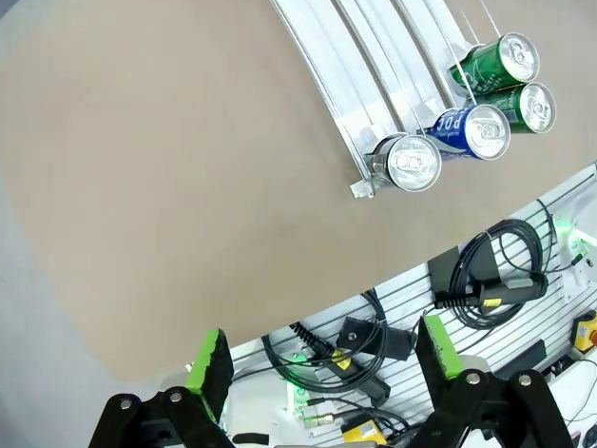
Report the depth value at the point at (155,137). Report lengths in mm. 408
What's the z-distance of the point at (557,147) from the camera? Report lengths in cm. 41.7
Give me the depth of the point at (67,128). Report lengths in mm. 400
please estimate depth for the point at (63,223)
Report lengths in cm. 42.9
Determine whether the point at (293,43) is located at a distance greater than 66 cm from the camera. Nope
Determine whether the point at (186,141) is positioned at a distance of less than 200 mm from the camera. Nope
